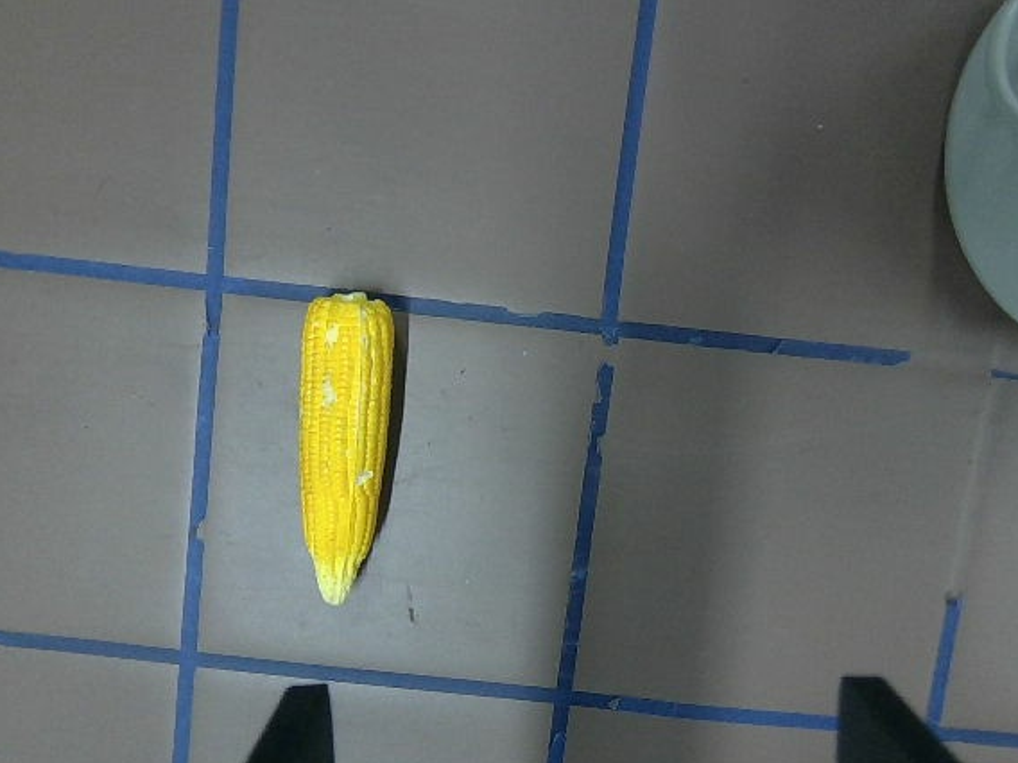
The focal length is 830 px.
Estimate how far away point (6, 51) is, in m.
0.479
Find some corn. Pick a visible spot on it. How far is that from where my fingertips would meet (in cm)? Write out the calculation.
Where the fingertips would meet: pixel (578, 699), depth ≈ 16.0 cm
Corn: pixel (348, 335), depth ≈ 46.1 cm
Forward = object depth − fingertip depth = 46.1 − 16.0 = 30.1 cm
Right of the fingertips ≈ -10.5 cm
Down from the fingertips ≈ -9.3 cm
Total distance = √(forward² + right² + down²) = √(30.1² + (-10.5)² + (-9.3)²) = 33.2 cm
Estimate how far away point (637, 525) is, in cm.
51.9
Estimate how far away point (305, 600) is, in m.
0.526
